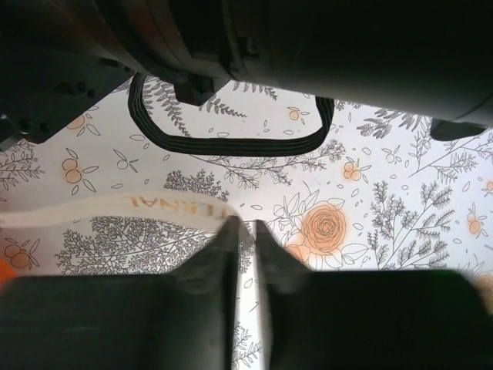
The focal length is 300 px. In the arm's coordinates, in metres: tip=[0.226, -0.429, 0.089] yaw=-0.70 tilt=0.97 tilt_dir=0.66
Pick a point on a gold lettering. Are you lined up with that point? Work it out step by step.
Gold lettering: at (148, 203)
Going straight down, the gripper lands at: (217, 218)
Error right in the picture ≈ -0.048 m
Error up in the picture ≈ 0.011 m
Picture right, in the arm's axes = (cos(yaw), sin(yaw)) = (cos(-0.70), sin(-0.70)) = (0.765, -0.644)
Picture up, in the arm's axes = (-sin(yaw), cos(yaw)) = (0.644, 0.765)
Move = error right × picture right + error up × picture up = -0.048 × (0.765, -0.644) + 0.011 × (0.644, 0.765) = (-0.030, 0.039) m
Target = tip + move = (0.226, -0.429) + (-0.030, 0.039) = (0.196, -0.390) m
Distance to move = √((-0.030)² + 0.039²) = 0.049 m
Lined up (within 0.02 m)? 0.049 ≥ 0.02, so no
